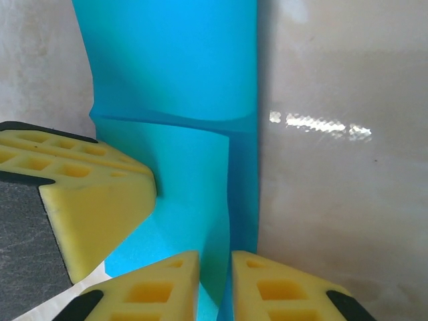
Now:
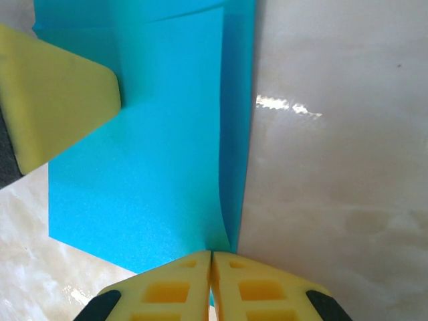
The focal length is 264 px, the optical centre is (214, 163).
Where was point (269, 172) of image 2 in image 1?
[273, 236]
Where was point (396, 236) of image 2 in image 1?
[384, 302]
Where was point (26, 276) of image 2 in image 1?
hidden
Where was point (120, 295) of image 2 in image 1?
on the gripper
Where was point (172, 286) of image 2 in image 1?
on the gripper
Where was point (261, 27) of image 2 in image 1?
[260, 122]
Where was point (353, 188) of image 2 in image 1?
[343, 256]
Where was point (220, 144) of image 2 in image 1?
[233, 210]
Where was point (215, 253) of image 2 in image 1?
on the gripper
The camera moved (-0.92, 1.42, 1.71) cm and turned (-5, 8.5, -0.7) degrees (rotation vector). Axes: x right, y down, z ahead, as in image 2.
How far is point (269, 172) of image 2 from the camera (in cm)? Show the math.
Same point in image 1: (273, 236)
Lens distortion: small
With the camera's turn undone = (273, 236) rotated by (5, -8.5, 0.7) degrees = (231, 211)
Parallax in y = 211 - 172 = 39 px
Pixels from centre = 211 - 163 = 48 px
Depth = (focal length · move down - pixels from centre · move ahead) / parallax = (264 · 1.42 - 48 · 1.71) / 39 = (374.88 - 82.08) / 39 = 292.8 / 39 = 7.5 cm
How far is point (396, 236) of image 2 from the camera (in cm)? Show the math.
Same point in image 1: (384, 302)
Lens distortion: small
With the camera's turn undone = (384, 302) rotated by (5, -8.5, 0.7) degrees = (327, 266)
Parallax in x = 327 - 396 = -69 px
Pixels from centre = 327 - 214 = 113 px
Depth = (focal length · move right - pixels from centre · move ahead) / parallax = (264 · (-0.92) - 113 · 1.71) / (-69) = (-242.88 - 193.23) / (-69) = -436.11 / (-69) = 6.3 cm
